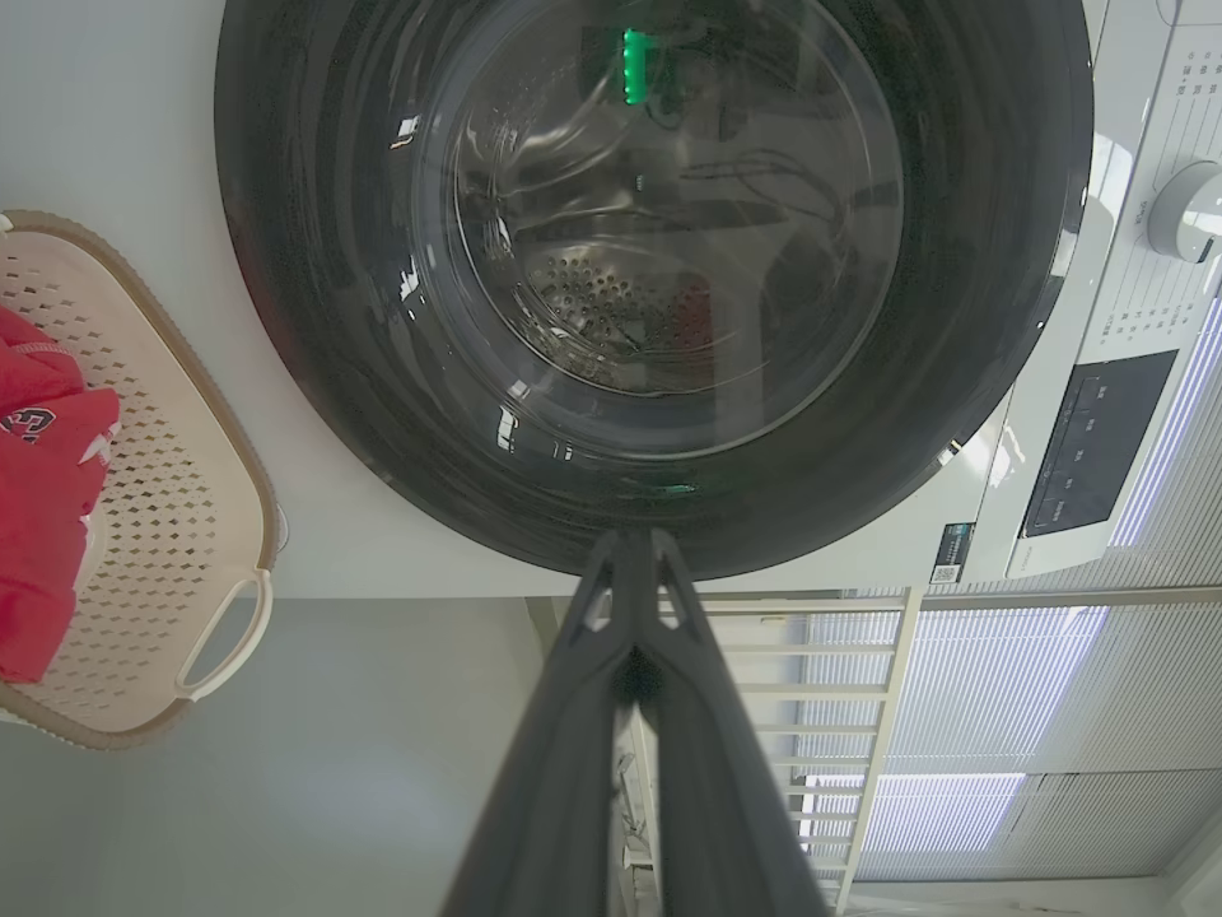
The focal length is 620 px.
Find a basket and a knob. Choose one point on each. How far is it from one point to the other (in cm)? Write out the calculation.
Basket: at (182, 524), depth ≈ 48.0 cm
Knob: at (1207, 199), depth ≈ 34.4 cm
Difference in the image plane ≈ 71.7 cm
Depth difference = 48.0 − 34.4 = 13.6 cm
Total distance = √(difference in the image plane² + depth difference²) = √(71.7² + 13.6²) = 73.0 cm
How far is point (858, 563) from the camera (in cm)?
50.7
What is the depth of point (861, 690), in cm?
179.4
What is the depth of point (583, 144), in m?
0.40
